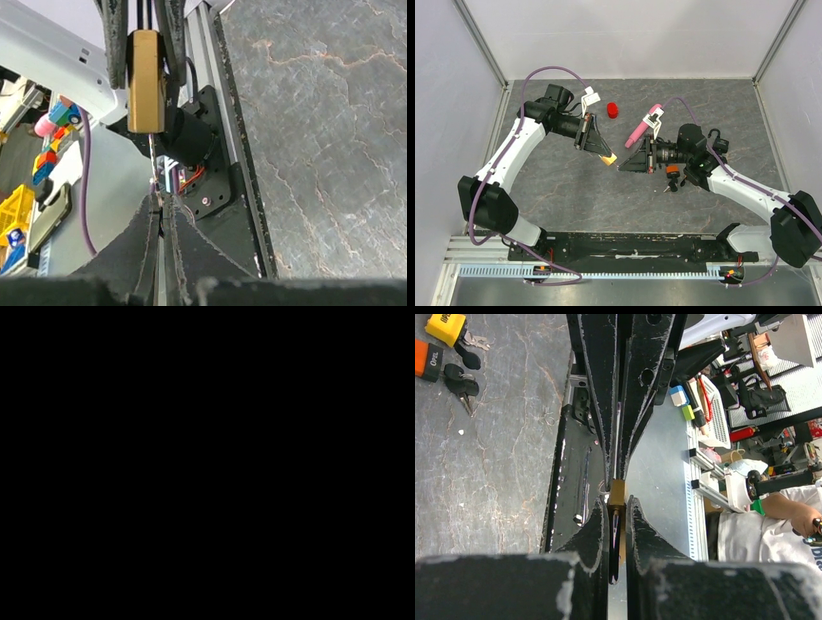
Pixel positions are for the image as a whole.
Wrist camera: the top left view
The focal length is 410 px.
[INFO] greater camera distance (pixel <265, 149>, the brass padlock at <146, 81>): Pixel <265, 149>.
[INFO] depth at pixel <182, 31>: 4.9in.
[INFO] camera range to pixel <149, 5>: 4.9in.
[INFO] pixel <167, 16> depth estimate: 4.8in.
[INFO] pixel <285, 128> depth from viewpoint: 18.6in.
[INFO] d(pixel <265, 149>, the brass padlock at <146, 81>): 14.4in.
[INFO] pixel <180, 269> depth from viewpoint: 3.1in.
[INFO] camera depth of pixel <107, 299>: 1.5in.
